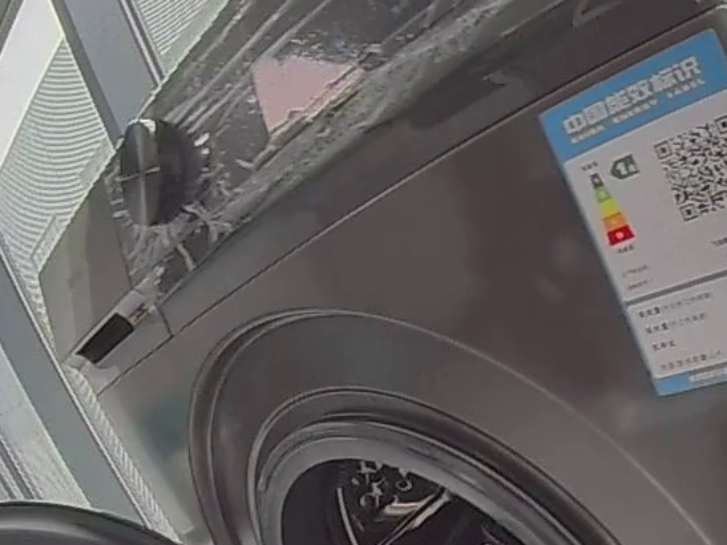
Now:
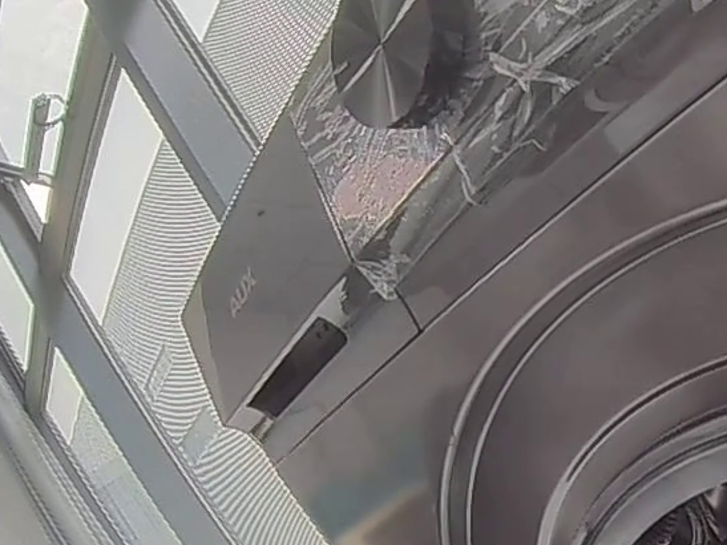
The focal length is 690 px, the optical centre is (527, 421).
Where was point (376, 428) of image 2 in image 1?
[154, 389]
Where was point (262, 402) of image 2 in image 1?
[85, 352]
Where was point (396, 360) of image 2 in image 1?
[160, 351]
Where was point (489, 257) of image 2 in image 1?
[205, 306]
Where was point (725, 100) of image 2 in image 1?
[305, 258]
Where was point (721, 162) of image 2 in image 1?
[306, 290]
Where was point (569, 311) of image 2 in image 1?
[248, 347]
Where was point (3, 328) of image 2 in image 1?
out of view
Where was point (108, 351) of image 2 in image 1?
out of view
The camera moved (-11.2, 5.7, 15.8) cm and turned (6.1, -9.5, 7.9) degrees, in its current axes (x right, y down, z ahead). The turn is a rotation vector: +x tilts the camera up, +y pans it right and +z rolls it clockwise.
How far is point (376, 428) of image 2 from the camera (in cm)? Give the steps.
Same point in image 1: (154, 389)
Lens distortion: too large to triangulate
Depth ≈ 34.6 cm
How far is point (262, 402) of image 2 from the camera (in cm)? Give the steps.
Same point in image 1: (85, 352)
Lens distortion: too large to triangulate
Depth ≈ 39.4 cm
